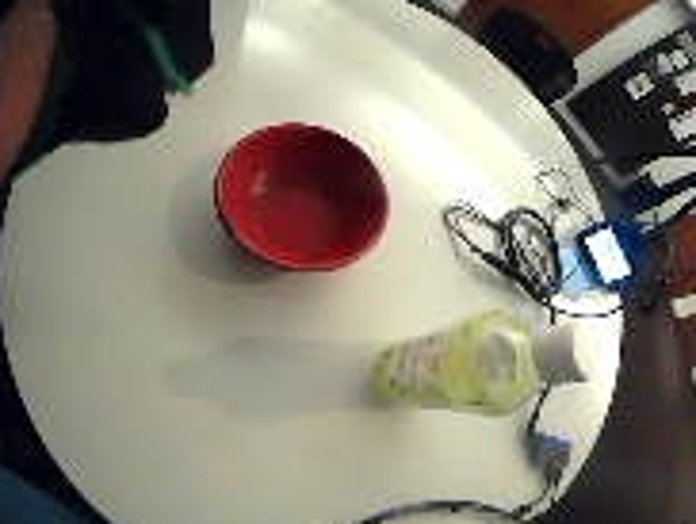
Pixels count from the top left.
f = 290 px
Q: Hey, which is nearer the camera, the surface at (437,426) or the surface at (464,239)?
A: The surface at (437,426)
Q: How far does the surface at (468,135) lie from the point of view of this shot?
A: Roughly 48.5 cm
Q: Need to know how much deeper the surface at (315,219) is than the surface at (265,422).
A: Roughly 8.5 cm
Q: distance from camera to the surface at (200,281)?
A: Roughly 26.3 cm
Q: what depth is the surface at (499,208) at
A: Roughly 43.6 cm
Q: What is the distance between the surface at (464,239) and the surface at (265,422), measured point to point?
A: Roughly 31.5 cm
Q: Next, the distance between the surface at (468,135) and the surface at (200,281).
A: Roughly 47.9 cm
